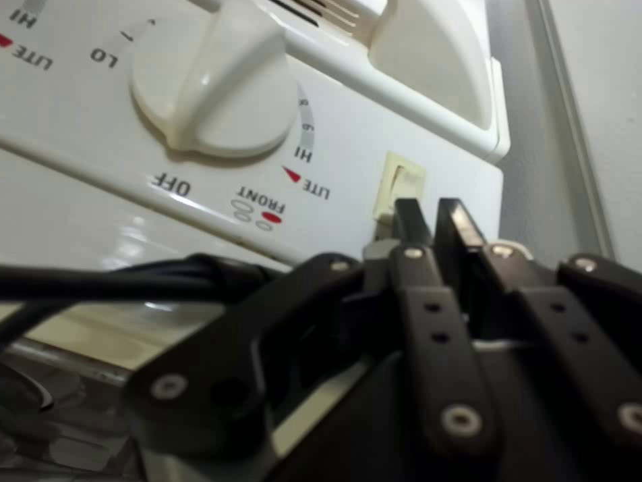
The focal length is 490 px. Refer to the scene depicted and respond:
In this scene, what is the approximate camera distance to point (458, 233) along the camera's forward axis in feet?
0.45

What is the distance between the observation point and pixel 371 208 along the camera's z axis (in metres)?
0.17

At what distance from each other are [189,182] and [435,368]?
0.10 metres

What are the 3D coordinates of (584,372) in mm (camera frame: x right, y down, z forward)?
(41, 21, 75)

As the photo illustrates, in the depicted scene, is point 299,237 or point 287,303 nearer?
point 287,303

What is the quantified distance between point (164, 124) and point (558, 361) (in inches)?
4.78

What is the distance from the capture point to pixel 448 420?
0.220ft

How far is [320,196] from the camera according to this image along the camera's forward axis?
16.7 centimetres

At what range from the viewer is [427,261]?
4.73 inches

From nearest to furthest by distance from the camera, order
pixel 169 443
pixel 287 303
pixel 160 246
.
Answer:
pixel 169 443
pixel 287 303
pixel 160 246

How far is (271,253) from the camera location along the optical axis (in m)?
0.15

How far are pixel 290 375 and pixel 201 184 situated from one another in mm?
72

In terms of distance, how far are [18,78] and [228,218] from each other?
0.224ft

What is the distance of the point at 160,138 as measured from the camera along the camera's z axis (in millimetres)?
153

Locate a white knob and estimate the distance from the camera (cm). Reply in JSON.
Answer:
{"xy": [215, 92], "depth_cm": 15.1}

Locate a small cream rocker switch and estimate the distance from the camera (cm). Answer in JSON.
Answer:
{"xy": [402, 179], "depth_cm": 18.6}

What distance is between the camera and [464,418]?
6.8 centimetres

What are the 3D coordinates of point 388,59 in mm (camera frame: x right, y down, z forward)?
(30, -79, 215)

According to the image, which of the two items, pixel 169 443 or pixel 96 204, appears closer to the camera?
pixel 169 443
